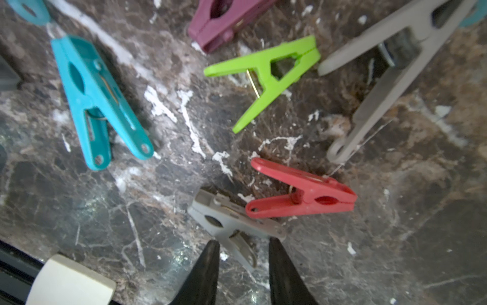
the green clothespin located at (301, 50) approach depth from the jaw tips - 18 millimetres.
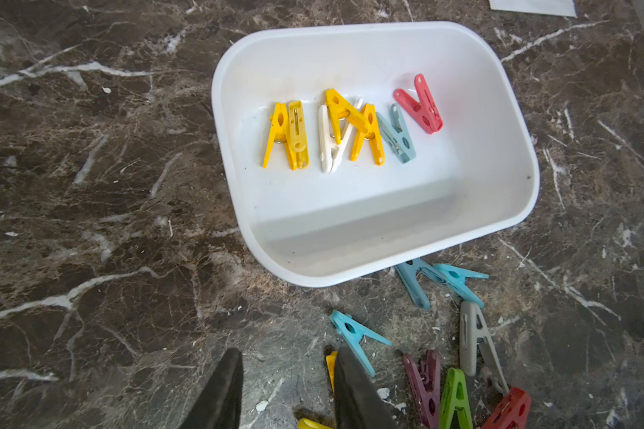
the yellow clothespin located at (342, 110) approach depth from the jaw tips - 179 millimetres.
